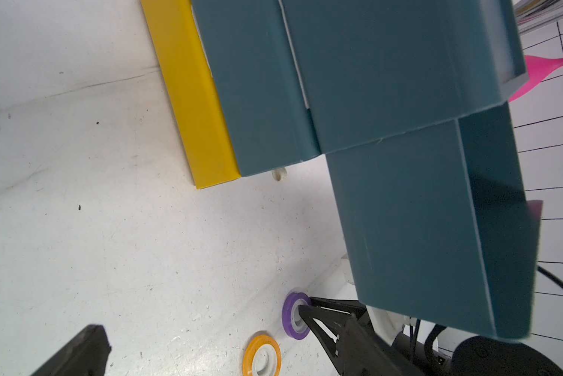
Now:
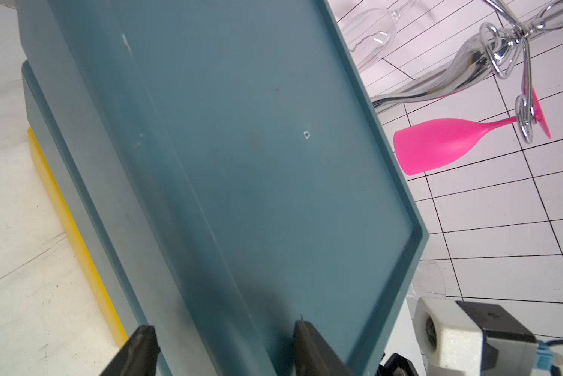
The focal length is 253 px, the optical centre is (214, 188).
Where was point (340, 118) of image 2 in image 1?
out of view
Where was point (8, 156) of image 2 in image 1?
out of view
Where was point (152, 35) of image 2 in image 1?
out of view
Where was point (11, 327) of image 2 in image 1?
[111, 128]
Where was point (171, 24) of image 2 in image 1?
out of view
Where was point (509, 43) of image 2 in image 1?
out of view
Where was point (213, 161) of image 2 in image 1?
out of view
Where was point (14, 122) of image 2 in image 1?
out of view
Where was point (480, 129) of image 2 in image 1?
[549, 61]
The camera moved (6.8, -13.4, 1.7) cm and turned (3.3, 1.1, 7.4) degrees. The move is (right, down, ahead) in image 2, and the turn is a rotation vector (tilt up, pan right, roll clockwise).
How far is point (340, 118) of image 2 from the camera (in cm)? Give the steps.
Same point in image 1: out of view, so can't triangulate
Depth ~ 15.6 cm
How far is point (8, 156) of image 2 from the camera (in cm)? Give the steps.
Same point in image 1: out of view, so can't triangulate
Depth ~ 23.7 cm
